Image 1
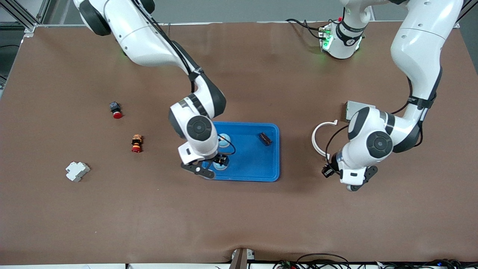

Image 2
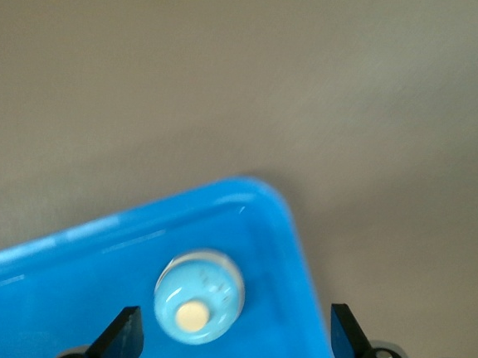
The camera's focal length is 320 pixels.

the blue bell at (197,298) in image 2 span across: 6.1cm
